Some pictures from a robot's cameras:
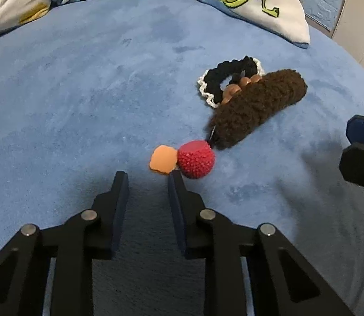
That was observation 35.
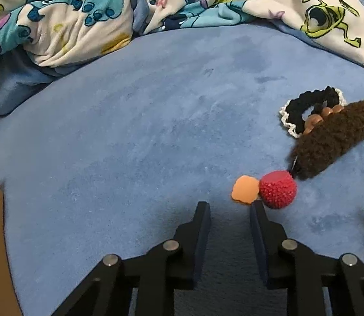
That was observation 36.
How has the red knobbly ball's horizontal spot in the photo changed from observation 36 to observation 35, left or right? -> left
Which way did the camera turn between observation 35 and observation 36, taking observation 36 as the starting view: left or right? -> right
